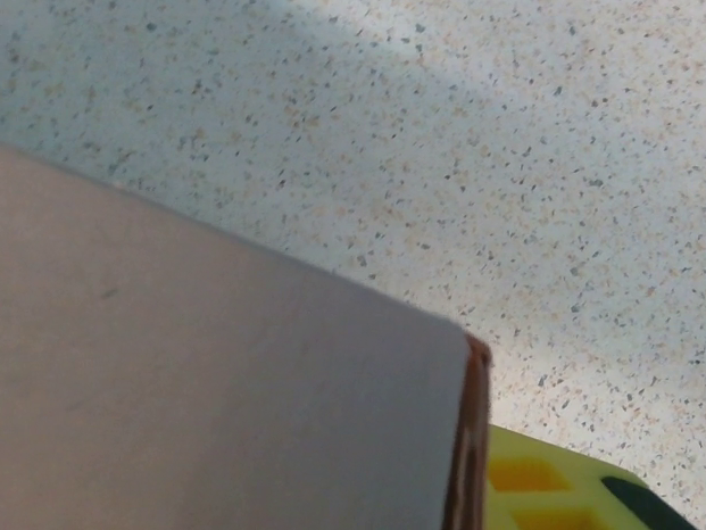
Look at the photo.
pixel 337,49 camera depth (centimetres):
18.6
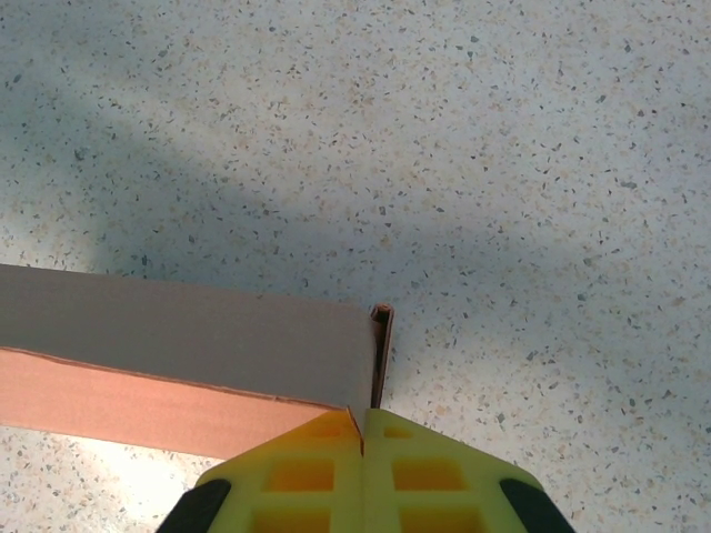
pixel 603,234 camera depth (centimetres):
20.7
